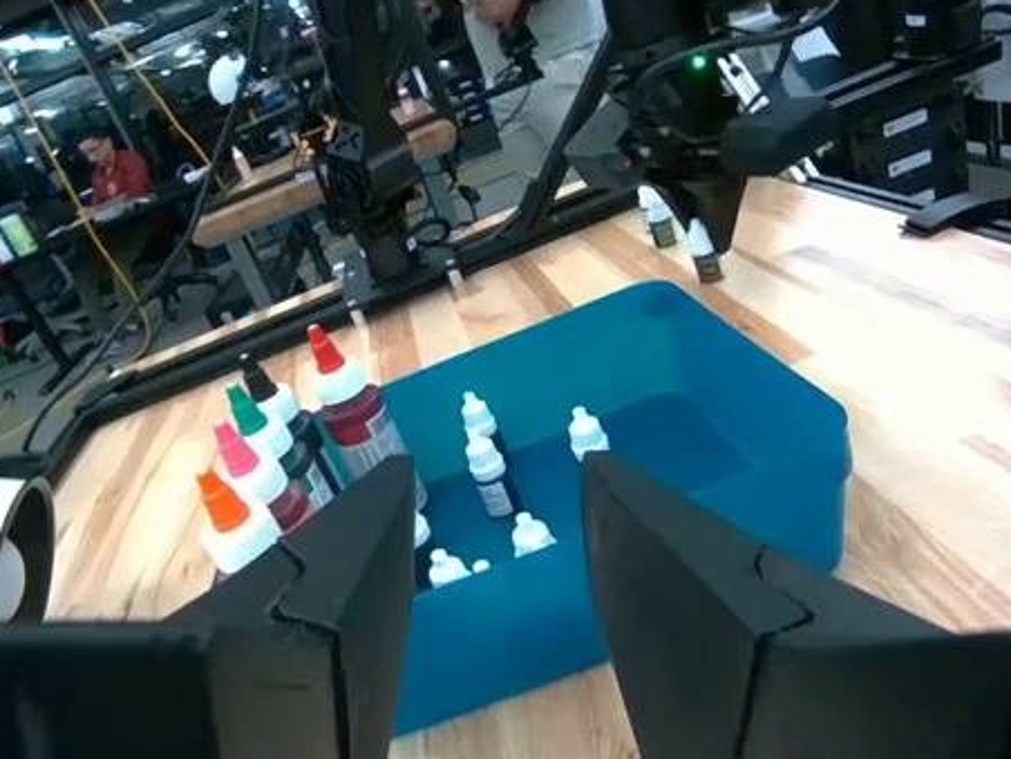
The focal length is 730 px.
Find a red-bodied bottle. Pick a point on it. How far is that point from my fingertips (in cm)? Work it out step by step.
Where the fingertips would meet: pixel (504, 489), depth ≈ 11.0 cm
Red-bodied bottle: pixel (365, 433), depth ≈ 38.8 cm
Forward = object depth - fingertip depth = 38.8 - 11.0 = 27.8 cm
Right of the fingertips ≈ -4.8 cm
Down from the fingertips ≈ 1.8 cm
Distance = sqrt(forward^2 + right^2 + down^2) = sqrt(27.8^2 + (-4.8)^2 + 1.8^2) = 28.3 cm
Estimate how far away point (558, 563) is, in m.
0.255
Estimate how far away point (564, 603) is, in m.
0.266
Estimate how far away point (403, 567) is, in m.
0.092
